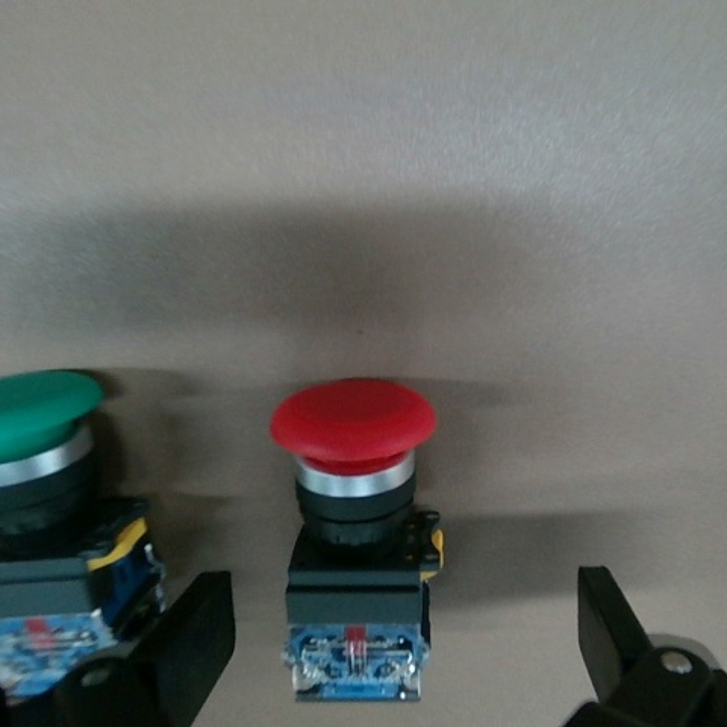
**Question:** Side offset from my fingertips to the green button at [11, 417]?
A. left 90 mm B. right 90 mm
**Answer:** A

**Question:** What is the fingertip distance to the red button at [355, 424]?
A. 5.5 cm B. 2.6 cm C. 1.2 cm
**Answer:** A

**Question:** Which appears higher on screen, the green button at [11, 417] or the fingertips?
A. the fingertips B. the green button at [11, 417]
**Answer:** B

